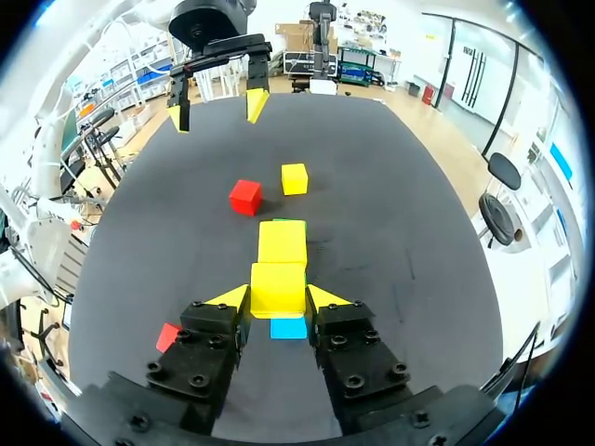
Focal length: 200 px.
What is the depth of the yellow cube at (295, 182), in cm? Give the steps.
Real size ≈ 3.8 cm
Edge pixels: (295, 164), (295, 193)
Size in the image = 193 - 164 = 29 px
Distance = focal length · real size / size in the image = 200 · 3.8 / 29 = 26.2 cm
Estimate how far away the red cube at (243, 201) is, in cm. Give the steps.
Real size ≈ 4.0 cm
Edge pixels: (241, 213), (249, 181)
Size in the image = √((249 - 241)² + (213 - 181)²) = 33 px
Distance = focal length · real size / size in the image = 200 · 4.0 / 33 = 24.2 cm
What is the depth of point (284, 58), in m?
2.58
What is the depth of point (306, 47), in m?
2.39
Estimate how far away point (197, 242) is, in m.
0.22
